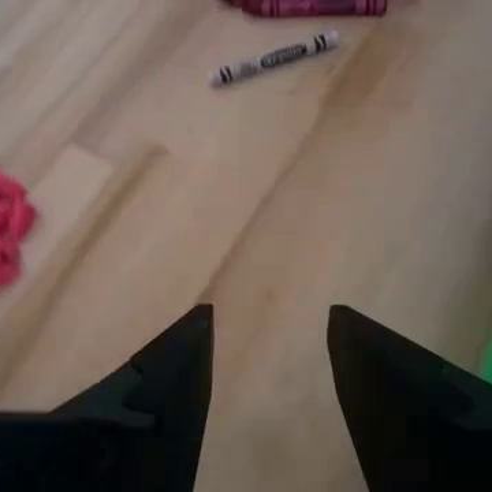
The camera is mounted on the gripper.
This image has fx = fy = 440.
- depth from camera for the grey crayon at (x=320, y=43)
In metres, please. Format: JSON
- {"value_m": 0.276}
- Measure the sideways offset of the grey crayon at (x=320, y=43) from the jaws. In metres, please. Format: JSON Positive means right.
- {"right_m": 0.043}
